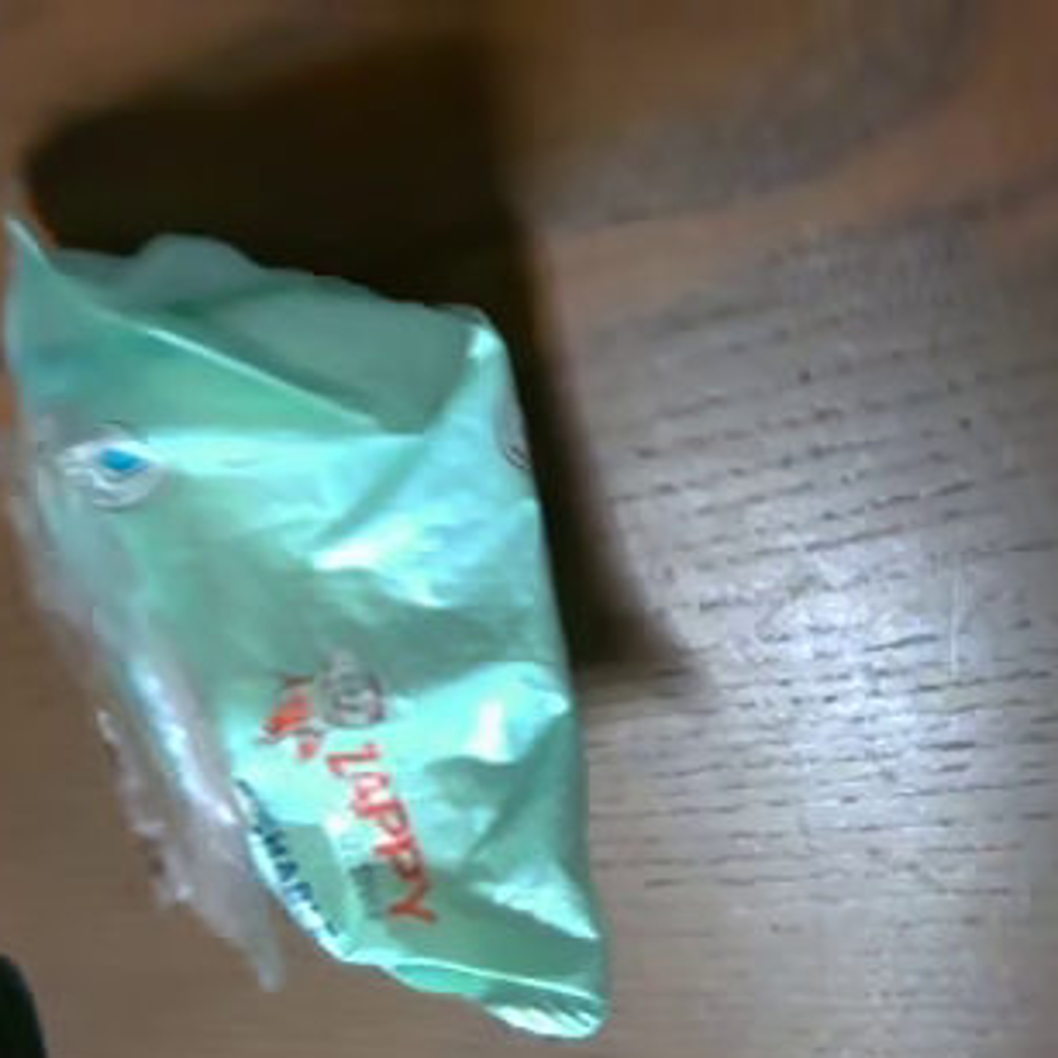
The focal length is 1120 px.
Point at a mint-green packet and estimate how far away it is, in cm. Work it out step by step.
Location: (277, 511)
Edge pixels: (229, 249), (357, 961)
Span in pixels = √((357 − 229)² + (961 − 249)²) = 723 px
Physical span ≈ 9.4 cm
Distance = focal length × physical span / span in pixels = 1120 × 9.4 / 723 = 14.6 cm
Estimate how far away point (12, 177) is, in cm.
15.8
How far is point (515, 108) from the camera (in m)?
0.13
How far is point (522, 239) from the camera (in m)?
0.14
